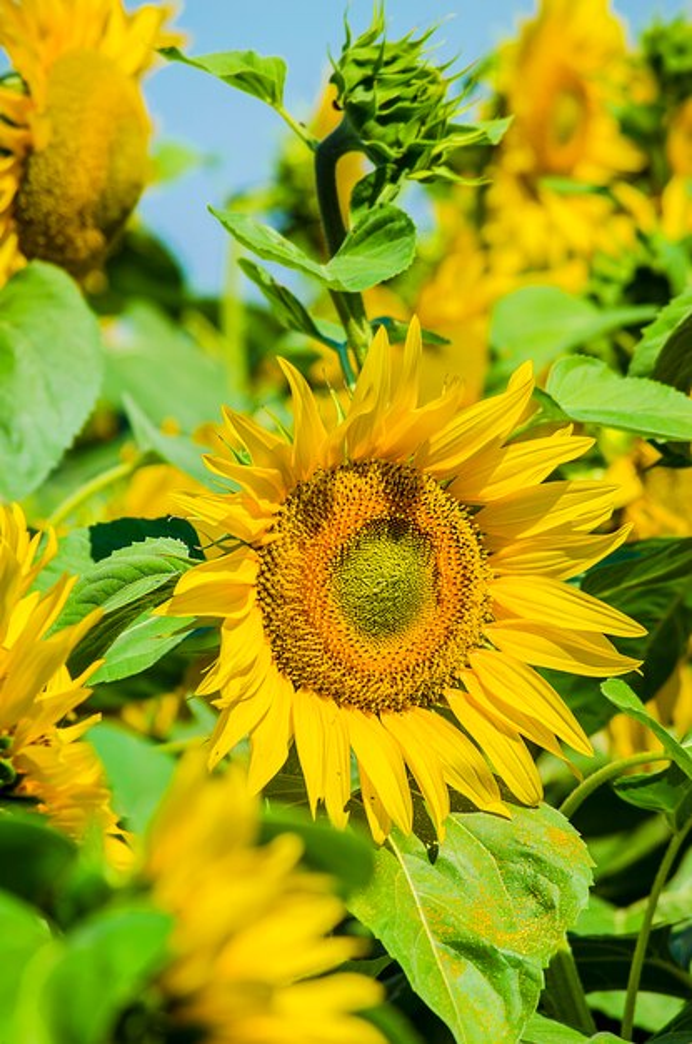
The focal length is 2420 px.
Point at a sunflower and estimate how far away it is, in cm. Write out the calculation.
Position in the image: (402, 592)
Edge pixels: (402, 828), (412, 322)
Span in the image = √((412 − 402)² + (828 − 322)²) = 506 px
True span ≈ 20.6 cm
Depth = focal length × true span ÷ span in the image = 2420 × 20.6 ÷ 506 = 98.5 cm
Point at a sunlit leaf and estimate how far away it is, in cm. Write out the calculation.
Position in the image: (240, 70)
Edge pixels: (162, 49), (282, 84)
Span in the image = √((282 − 162)² + (84 − 49)²) = 125 px
True span ≈ 5.3 cm
Depth = focal length × true span ÷ span in the image = 2420 × 5.3 ÷ 125 = 102.6 cm
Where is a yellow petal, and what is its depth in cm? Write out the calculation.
Position in the image: (561, 649)
Edge pixels: (486, 631), (639, 666)
Span in the image = √((639 − 486)² + (666 − 631)²) = 157 px
True span ≈ 6.4 cm
Depth = focal length × true span ÷ span in the image = 2420 × 6.4 ÷ 157 = 98.6 cm
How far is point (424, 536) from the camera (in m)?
1.008
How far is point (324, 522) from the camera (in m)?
0.985
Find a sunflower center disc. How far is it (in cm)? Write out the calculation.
Position in the image: (374, 587)
Edge pixels: (364, 461), (384, 707)
Span in the image = √((384 − 364)² + (707 − 461)²) = 247 px
True span ≈ 10.2 cm
Depth = focal length × true span ÷ span in the image = 2420 × 10.2 ÷ 247 = 99.9 cm
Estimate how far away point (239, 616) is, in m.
0.948
